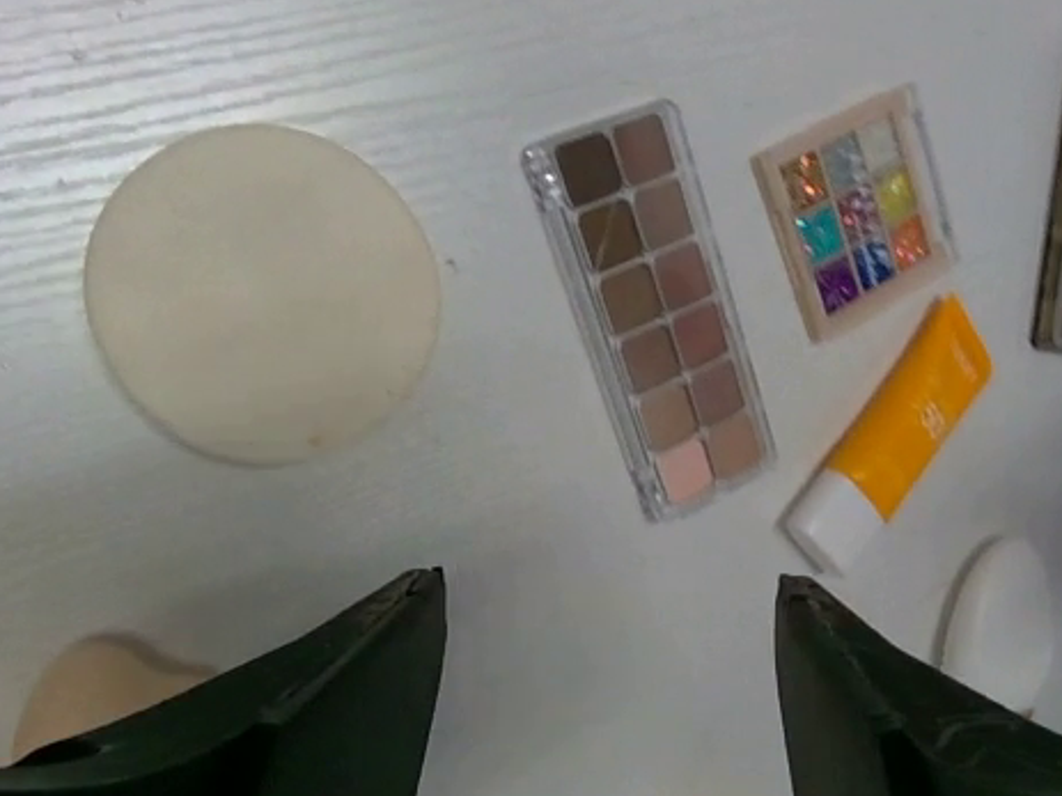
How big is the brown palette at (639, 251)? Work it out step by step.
Physical size ≈ 12.8 cm
Opposite edges: (595, 124), (721, 486)
Size in the image = √((721 - 595)² + (486 - 124)²) = 383 px
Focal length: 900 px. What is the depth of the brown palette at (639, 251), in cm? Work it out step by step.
Depth = focal length · physical size / size in the image = 900 · 12.8 / 383 = 30.1 cm
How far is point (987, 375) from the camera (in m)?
0.374
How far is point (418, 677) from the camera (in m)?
0.135
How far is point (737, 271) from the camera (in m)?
0.314
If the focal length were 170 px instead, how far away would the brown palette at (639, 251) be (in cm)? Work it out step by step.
Depth = focal length · physical size / size in the image = 170 · 12.8 / 383 = 5.7 cm
